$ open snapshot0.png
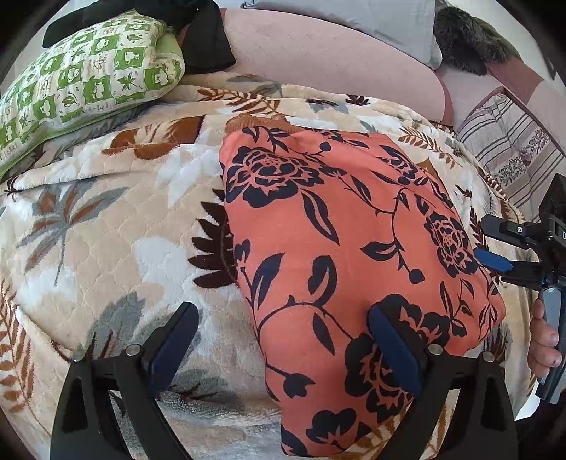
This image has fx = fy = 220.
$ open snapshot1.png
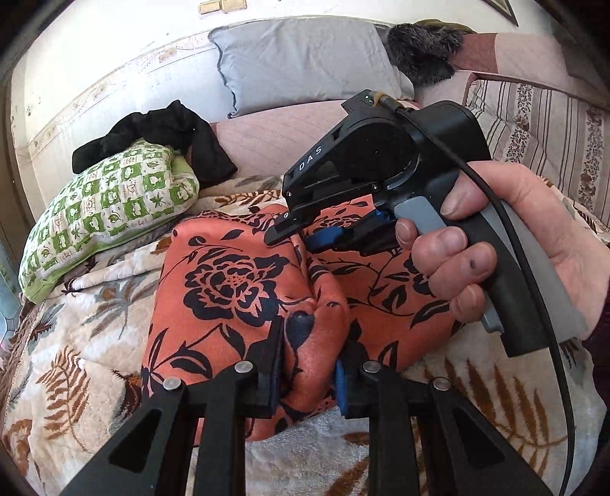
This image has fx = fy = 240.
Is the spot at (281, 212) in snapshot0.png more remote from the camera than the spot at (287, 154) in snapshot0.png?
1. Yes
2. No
2.
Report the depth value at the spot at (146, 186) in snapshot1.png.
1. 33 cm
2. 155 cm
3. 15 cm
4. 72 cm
1.
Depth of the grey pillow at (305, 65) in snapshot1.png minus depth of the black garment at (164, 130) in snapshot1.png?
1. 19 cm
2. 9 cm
2.
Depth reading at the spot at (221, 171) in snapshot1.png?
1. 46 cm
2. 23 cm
1.
